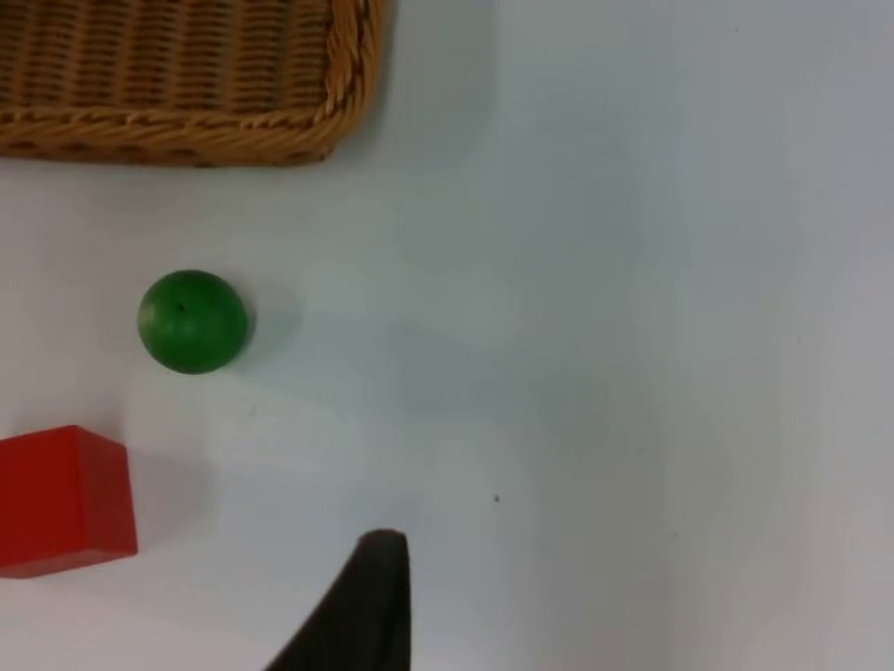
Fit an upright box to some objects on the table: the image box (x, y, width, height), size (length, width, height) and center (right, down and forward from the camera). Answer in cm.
1. green ball: [138, 270, 111, 105]; [4.0, 3.9, 4.1]; [-10.6, -0.2, 36.8] cm

